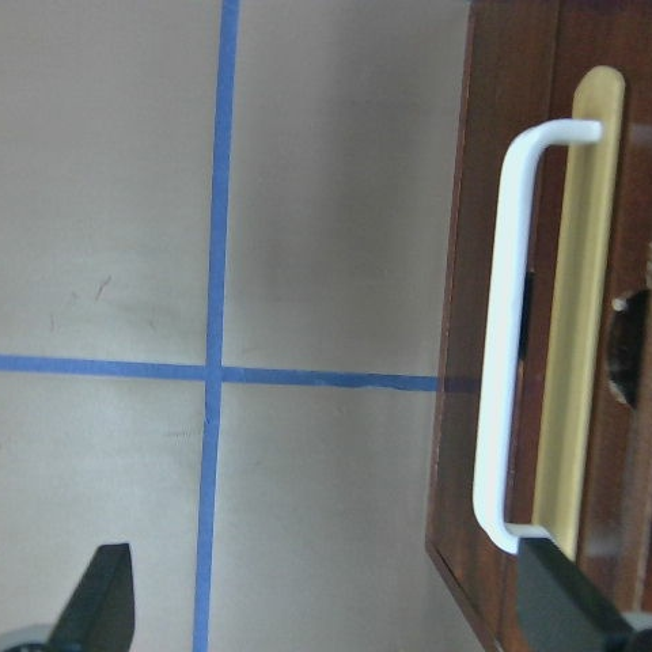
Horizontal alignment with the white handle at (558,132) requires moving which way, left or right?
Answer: right
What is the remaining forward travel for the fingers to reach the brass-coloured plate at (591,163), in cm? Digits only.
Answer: 8.7
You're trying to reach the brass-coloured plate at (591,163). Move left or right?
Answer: right
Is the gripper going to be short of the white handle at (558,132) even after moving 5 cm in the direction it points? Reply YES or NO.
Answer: YES.
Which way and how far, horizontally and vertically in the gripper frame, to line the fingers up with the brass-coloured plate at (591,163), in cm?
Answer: right: 10.5, up: 11.0
